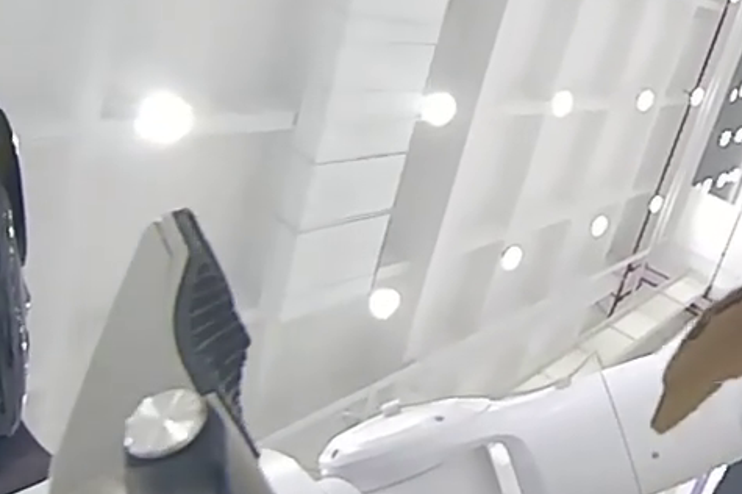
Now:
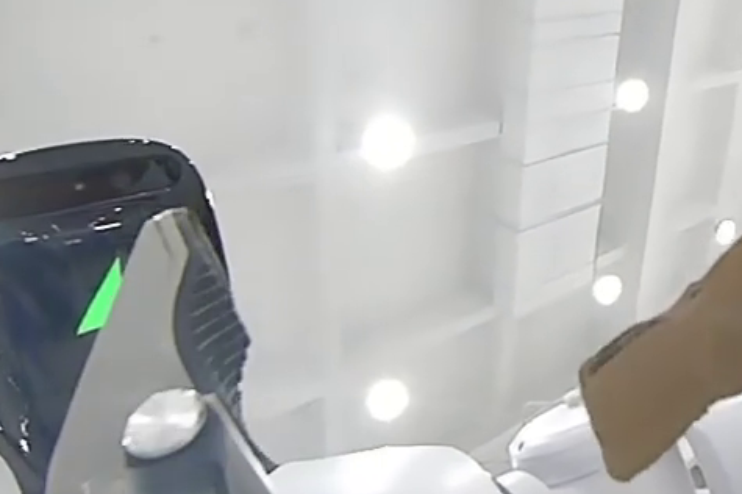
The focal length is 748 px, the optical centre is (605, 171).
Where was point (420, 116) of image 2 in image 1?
[208, 94]
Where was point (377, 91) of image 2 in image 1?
[161, 59]
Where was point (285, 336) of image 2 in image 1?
hidden
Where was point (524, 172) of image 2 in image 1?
[310, 172]
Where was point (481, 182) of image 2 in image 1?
[261, 176]
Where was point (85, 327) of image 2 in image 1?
out of view
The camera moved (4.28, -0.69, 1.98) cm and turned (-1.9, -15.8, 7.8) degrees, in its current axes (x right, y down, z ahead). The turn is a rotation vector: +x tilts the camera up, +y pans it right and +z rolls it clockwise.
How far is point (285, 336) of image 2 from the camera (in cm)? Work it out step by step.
In image 1: hidden, so can't triangulate
Depth by eye ≈ 406.8 cm
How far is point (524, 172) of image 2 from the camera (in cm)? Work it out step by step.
In image 1: (310, 172)
Lens distortion: small
With the camera's turn undone = (310, 172) rotated by (1.9, 15.8, -7.8) degrees = (530, 172)
Disparity in x = 530 − 524 = 6 px, too small to triangulate
Depth by eye ≈ 443.7 cm
